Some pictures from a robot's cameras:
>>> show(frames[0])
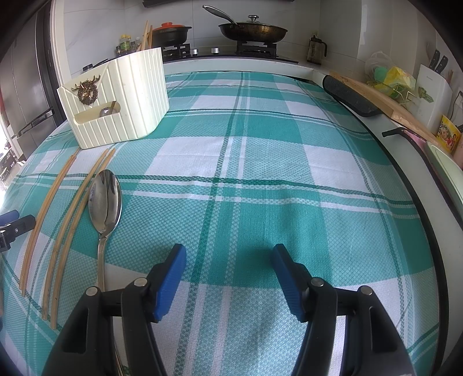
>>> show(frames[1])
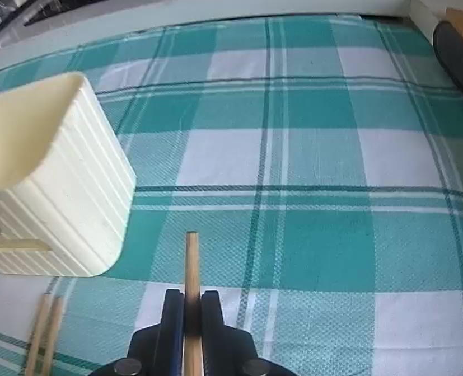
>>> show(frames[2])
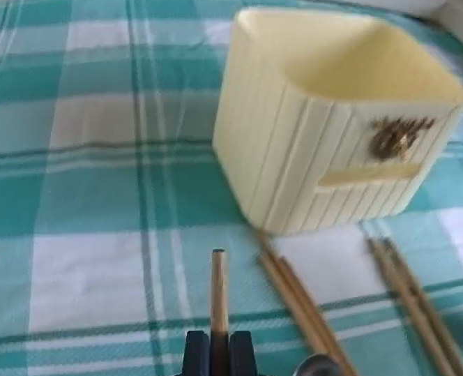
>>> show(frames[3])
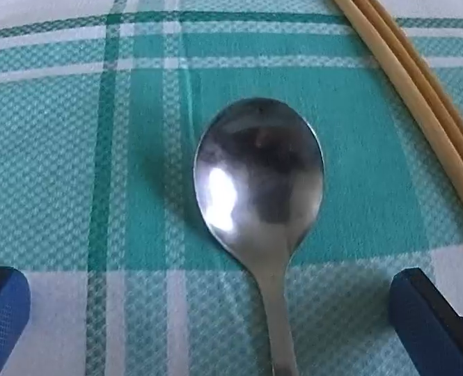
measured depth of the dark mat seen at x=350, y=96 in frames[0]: 272 mm.
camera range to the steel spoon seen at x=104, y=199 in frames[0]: 131 mm.
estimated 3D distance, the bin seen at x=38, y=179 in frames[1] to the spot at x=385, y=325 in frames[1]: 243 mm.
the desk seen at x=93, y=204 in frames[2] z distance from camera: 313 mm.
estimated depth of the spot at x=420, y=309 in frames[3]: 93 mm.
